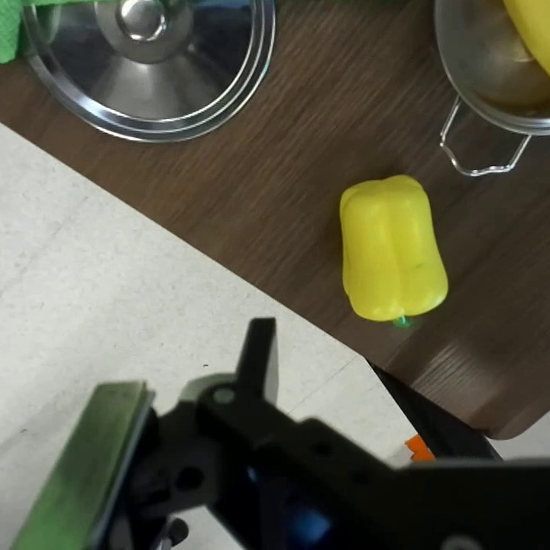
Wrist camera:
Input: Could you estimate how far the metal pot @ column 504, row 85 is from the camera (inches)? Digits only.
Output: 9.6
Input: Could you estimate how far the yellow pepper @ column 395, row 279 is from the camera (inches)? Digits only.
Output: 9.8
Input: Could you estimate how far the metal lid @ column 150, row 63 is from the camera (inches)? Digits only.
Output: 9.0
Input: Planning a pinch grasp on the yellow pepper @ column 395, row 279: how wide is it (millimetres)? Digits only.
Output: 43
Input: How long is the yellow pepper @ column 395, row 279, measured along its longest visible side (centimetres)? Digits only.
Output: 6.4
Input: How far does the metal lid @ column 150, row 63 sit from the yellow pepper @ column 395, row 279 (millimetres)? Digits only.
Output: 136
